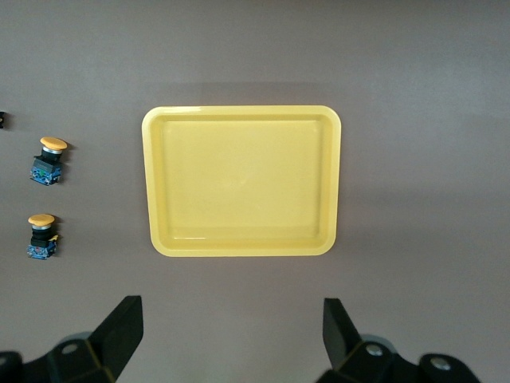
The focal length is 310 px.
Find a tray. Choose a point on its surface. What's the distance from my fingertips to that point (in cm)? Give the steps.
Where the fingertips would meet: at (236, 305), depth ≈ 16.4 cm
Tray: at (241, 179), depth ≈ 56.0 cm
Forward = object depth - fingertip depth = 56.0 - 16.4 = 39.6 cm
Right of the fingertips ≈ -1.7 cm
Down from the fingertips ≈ -8.4 cm
Straight-line distance = √(forward² + right² + down²) = √(39.6² + (-1.7)² + (-8.4)²) = 40.5 cm
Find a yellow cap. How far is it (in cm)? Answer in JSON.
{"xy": [56, 144], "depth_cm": 52.1}
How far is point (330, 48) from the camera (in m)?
0.513
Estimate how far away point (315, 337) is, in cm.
62.8
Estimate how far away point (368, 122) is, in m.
0.538
